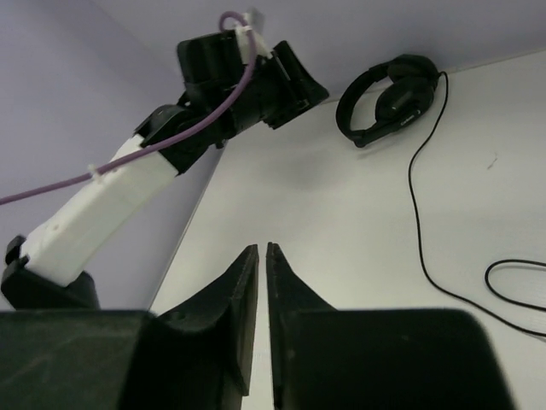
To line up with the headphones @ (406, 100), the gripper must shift right.
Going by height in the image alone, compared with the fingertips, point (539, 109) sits higher.
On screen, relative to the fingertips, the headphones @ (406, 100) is higher.
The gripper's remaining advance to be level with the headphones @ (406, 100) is 36.6 cm.
